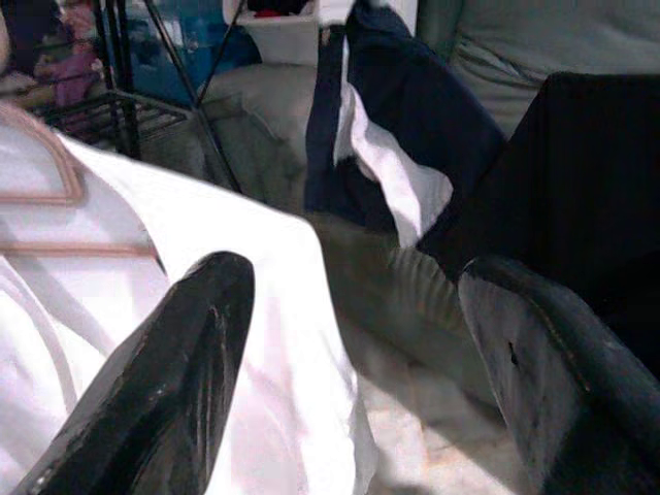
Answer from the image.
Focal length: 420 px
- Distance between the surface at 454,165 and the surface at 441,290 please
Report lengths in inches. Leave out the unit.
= 9.7
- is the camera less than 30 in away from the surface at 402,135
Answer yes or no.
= Yes.
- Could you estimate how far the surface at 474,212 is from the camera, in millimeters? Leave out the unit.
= 413
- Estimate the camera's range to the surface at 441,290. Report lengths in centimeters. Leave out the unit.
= 63.8
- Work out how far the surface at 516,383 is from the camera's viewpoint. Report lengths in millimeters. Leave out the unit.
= 77
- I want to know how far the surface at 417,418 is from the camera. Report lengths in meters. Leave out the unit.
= 0.807
